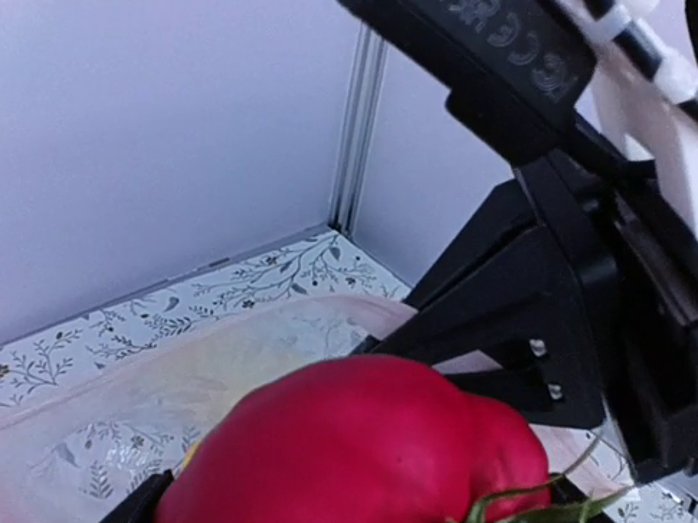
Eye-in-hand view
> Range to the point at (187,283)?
The depth of the point at (187,283) is 58.8 cm.
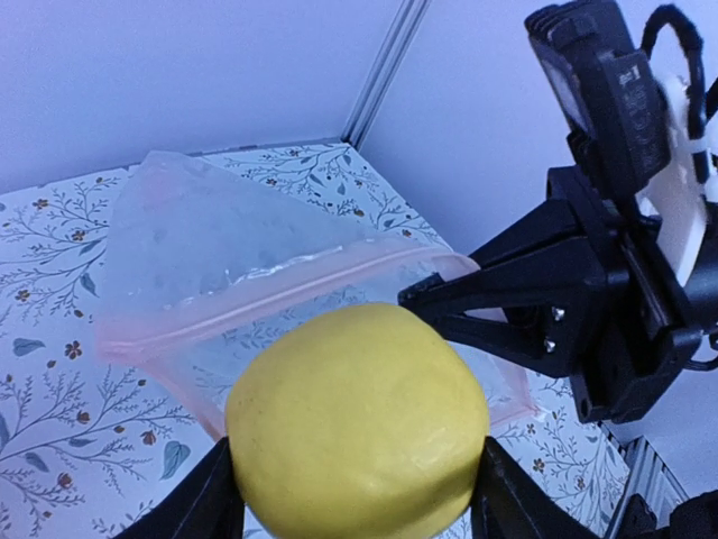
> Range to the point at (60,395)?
The depth of the point at (60,395) is 22.7 cm.
